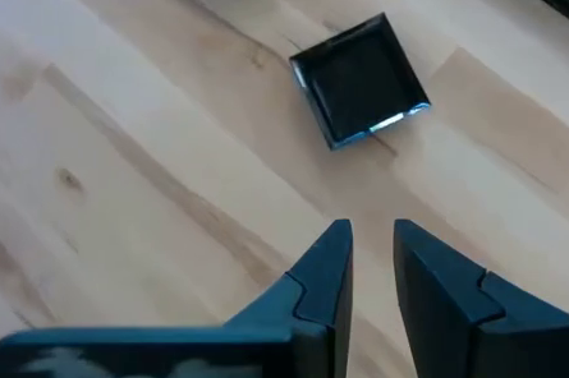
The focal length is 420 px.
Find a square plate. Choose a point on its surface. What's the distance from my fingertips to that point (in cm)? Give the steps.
Where the fingertips would meet: at (383, 242), depth ≈ 10.9 cm
Square plate: at (359, 79), depth ≈ 25.0 cm
Forward = object depth − fingertip depth = 25.0 − 10.9 = 14.1 cm
Right of the fingertips ≈ 0.0 cm
Down from the fingertips ≈ -7.4 cm
Total distance = √(forward² + right² + down²) = √(14.1² + 0.0² + (-7.4)²) = 15.9 cm
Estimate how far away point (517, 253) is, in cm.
23.4
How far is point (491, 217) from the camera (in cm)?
23.8
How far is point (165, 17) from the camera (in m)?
0.278
